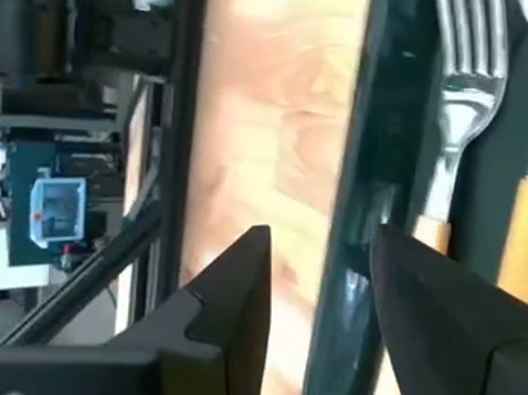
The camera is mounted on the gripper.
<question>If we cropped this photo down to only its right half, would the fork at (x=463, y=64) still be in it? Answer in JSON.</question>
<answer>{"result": "yes"}</answer>
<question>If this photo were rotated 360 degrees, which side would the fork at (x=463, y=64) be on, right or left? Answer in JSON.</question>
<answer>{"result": "right"}</answer>
